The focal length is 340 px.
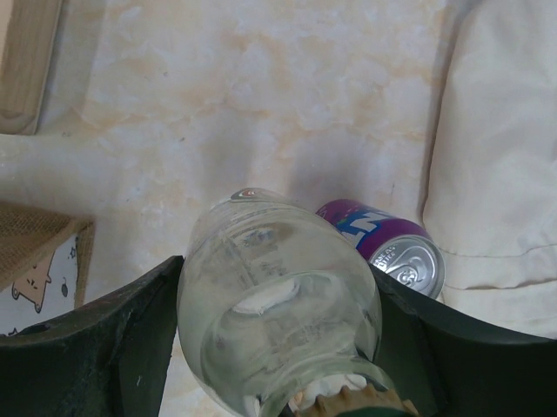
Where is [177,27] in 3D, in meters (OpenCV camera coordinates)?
(-0.077, -0.142, 0.260)

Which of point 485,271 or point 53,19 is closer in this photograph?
point 53,19

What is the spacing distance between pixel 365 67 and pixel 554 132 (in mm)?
166

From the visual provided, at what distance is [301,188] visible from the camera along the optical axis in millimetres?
301

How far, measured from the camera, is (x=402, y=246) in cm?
20.2

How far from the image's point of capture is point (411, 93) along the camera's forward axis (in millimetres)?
303

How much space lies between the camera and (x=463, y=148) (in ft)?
0.939

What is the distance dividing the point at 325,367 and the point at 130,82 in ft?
0.857

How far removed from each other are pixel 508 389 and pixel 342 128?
0.881 ft

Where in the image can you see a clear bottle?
[278, 287]

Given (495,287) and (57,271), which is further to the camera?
(495,287)

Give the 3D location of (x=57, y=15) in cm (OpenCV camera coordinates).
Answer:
(-15.7, -13.9, 23.9)

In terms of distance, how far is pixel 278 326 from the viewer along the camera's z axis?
8.4 centimetres

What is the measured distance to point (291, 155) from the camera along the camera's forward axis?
294mm

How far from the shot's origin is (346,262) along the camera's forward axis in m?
0.097

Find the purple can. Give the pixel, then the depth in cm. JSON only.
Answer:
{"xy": [383, 243], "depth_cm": 20.0}

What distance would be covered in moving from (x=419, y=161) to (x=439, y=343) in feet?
0.924

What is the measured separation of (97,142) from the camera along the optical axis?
0.868ft

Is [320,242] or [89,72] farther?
[89,72]
